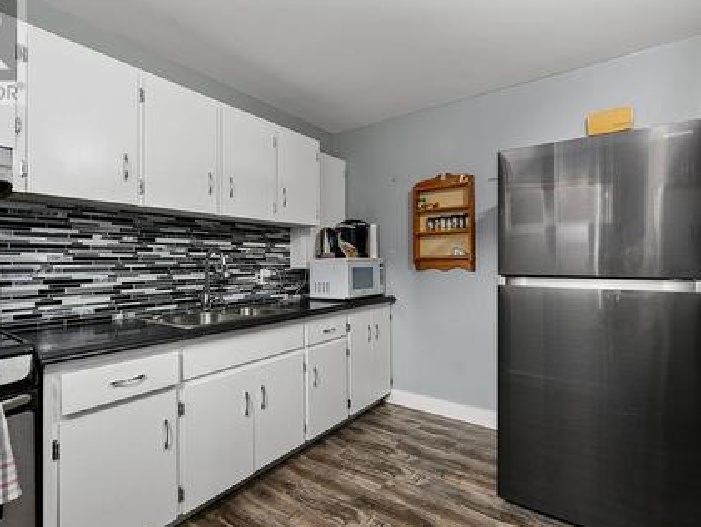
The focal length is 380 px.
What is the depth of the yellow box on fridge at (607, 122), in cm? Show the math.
Endpoints: (585, 124), (634, 116)
Actual size ≈ 28.7 cm
Size in pixels = √((634 - 585)² + (124 - 116)²) = 50 px
Distance from the camera = focal length · actual size / size in pixels = 380 · 28.7 / 50 = 218.1 cm
